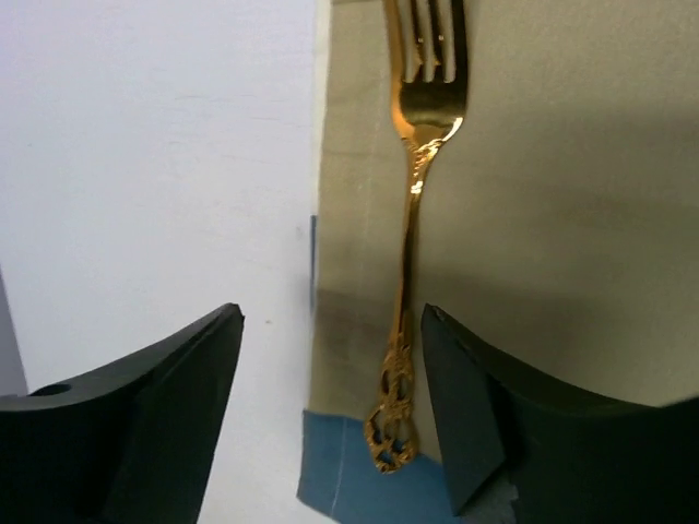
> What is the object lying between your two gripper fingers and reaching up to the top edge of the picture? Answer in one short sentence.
It is a gold-coloured fork with an ornate handle.
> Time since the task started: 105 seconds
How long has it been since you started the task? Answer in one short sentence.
It has been 105 seconds since I started the task.
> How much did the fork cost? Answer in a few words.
Can't tell from the photo.
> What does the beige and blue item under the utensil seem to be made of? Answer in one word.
Fabric
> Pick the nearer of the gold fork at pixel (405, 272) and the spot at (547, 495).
the spot at (547, 495)
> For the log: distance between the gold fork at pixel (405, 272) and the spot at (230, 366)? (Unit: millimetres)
approx. 70 millimetres
